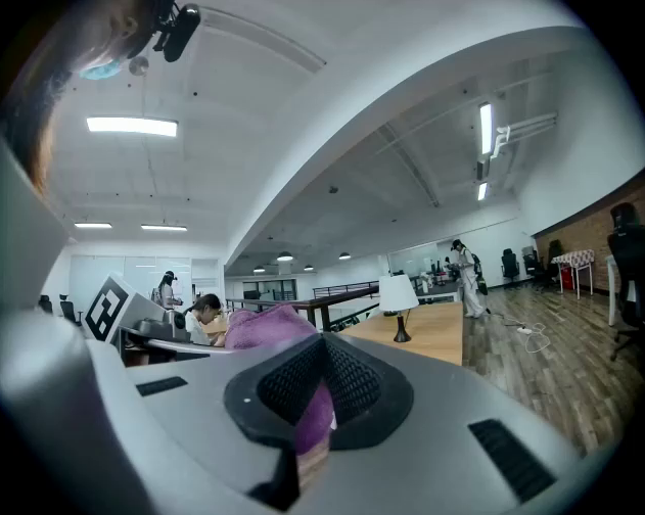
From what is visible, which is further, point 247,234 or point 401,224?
point 401,224

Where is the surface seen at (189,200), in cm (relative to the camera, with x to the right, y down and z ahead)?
(-376.8, -161.7, 343.8)

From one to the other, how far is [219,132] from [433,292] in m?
4.62

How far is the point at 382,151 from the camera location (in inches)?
111.15

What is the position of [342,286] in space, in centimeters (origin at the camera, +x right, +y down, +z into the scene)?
(90.6, 129.4, 673.1)

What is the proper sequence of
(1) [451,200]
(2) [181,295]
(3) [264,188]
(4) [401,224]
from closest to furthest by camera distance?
(3) [264,188]
(2) [181,295]
(1) [451,200]
(4) [401,224]

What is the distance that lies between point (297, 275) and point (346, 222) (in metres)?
3.24

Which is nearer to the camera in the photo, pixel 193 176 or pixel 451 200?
pixel 193 176

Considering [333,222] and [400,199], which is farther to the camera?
[333,222]

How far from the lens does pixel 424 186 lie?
3962 millimetres

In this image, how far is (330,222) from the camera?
6171mm

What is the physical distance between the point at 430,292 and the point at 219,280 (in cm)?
603.3

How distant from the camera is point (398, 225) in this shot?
6415 mm

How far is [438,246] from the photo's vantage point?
567.6cm

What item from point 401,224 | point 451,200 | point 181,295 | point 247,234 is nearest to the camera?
point 247,234

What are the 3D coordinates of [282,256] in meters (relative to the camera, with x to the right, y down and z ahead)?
(-1.405, -0.019, 5.338)

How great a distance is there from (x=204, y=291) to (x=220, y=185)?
3632mm

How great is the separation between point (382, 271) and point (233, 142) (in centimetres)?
640.9

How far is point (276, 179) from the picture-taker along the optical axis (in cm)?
180.6

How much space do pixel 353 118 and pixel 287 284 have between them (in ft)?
21.73

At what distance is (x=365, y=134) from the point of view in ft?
3.28

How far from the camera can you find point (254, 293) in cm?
630.9

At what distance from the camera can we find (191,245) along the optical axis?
441.8cm
